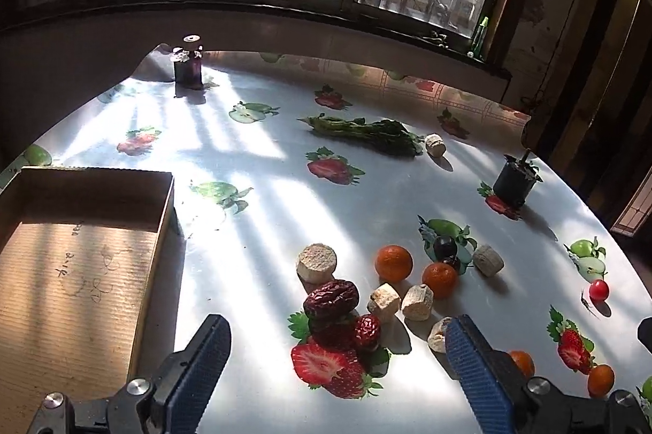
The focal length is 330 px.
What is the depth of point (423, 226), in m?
0.367
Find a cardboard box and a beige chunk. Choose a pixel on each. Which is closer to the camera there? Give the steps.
Cardboard box: at (83, 261), depth ~ 21.9 cm
Beige chunk: at (419, 297), depth ~ 25.8 cm
Depths: 21.9 < 25.8
Closer to the camera: cardboard box
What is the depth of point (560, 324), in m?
0.295
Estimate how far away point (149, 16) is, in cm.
96.2
